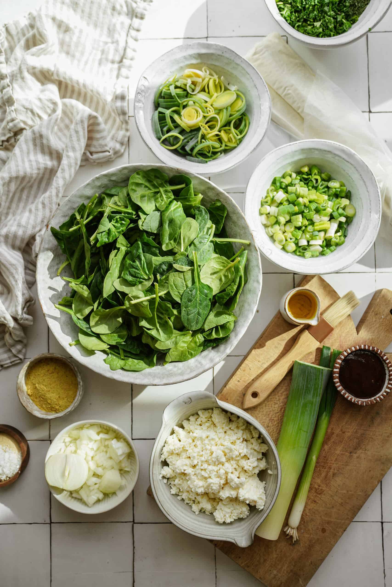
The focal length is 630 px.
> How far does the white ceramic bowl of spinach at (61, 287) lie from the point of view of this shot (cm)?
77.4
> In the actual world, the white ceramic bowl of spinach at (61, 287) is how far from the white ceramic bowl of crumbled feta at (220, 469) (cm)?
29.3
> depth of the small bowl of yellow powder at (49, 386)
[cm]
84.8
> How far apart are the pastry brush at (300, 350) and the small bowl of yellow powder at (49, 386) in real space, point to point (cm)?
33.7
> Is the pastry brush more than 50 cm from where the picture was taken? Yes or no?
Yes.
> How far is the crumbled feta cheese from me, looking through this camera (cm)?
77.0
